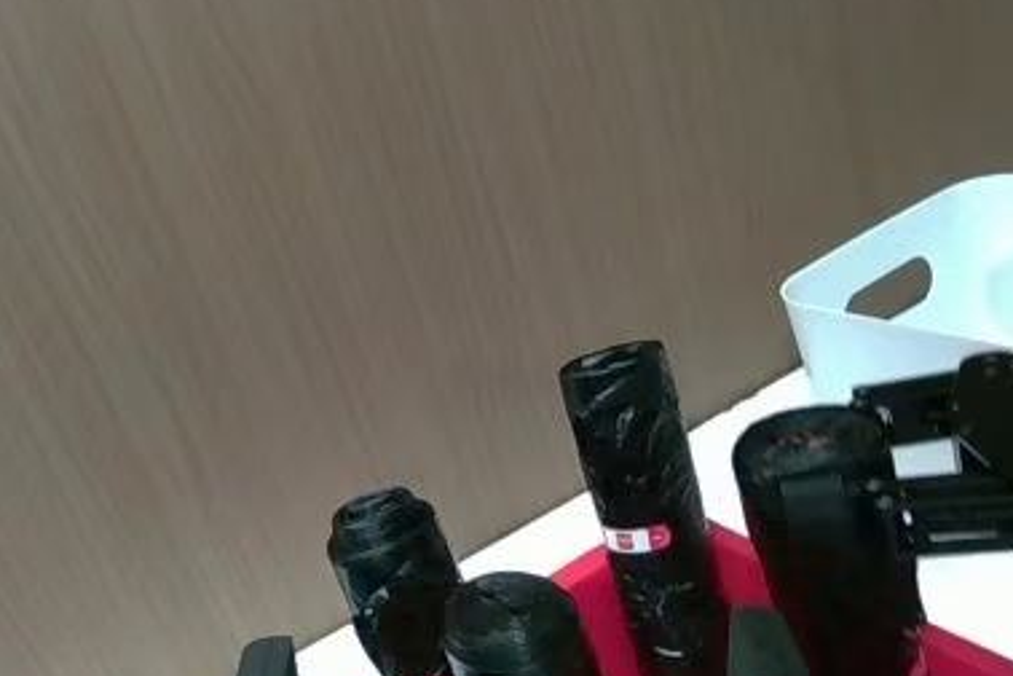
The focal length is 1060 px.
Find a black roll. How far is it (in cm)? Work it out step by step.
Position in the image: (617, 390)
Opposite edges: (606, 547), (704, 520)
Apparent size = √((704 − 606)² + (547 − 520)²) = 102 px
Actual size ≈ 4.3 cm
Depth = focal length × actual size ÷ apparent size = 1060 × 4.3 ÷ 102 = 44.7 cm
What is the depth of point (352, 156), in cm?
56.7
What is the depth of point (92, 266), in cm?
51.8
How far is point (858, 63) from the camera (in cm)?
71.5
